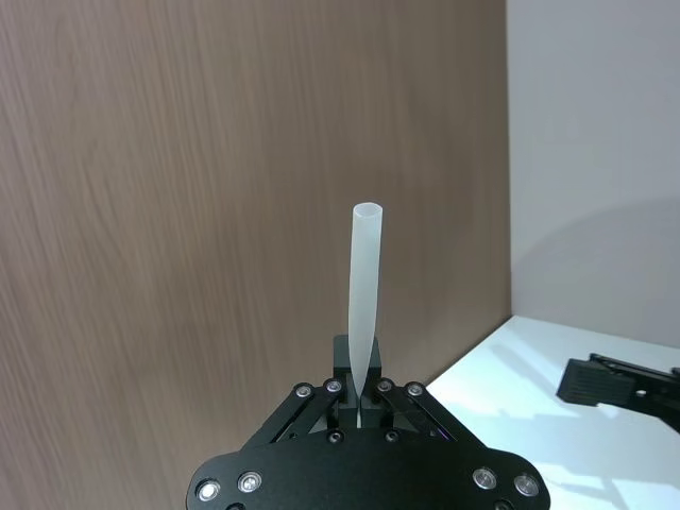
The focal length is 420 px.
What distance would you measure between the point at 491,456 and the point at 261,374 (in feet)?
1.054

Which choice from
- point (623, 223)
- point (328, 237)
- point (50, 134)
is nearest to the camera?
point (50, 134)

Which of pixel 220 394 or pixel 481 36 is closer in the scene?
pixel 220 394

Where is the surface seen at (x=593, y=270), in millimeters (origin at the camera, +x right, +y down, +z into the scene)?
(430, 22, 701)

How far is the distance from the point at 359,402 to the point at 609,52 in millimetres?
669

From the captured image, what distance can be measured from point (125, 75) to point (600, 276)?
73.3cm

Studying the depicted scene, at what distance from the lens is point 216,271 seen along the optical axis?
0.371m

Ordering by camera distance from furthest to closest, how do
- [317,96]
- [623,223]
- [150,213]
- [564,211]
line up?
[564,211]
[623,223]
[317,96]
[150,213]

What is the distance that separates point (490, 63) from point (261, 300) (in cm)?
52.7

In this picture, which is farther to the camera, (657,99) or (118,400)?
(657,99)

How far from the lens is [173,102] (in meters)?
0.327

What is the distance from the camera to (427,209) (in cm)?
58.4

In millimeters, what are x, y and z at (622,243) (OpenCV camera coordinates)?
(448, -21, 656)

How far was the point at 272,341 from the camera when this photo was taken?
1.392 feet

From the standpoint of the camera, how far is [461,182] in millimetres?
636

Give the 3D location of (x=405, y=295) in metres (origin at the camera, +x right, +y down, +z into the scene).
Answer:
(0.091, 0.053, 0.572)

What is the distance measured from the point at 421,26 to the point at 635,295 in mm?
533

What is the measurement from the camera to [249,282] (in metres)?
0.396

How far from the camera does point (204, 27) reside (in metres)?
0.336

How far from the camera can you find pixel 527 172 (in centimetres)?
72.6

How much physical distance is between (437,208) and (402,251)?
94 mm

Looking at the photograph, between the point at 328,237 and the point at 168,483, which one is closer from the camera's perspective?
the point at 168,483

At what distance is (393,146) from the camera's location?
516 millimetres
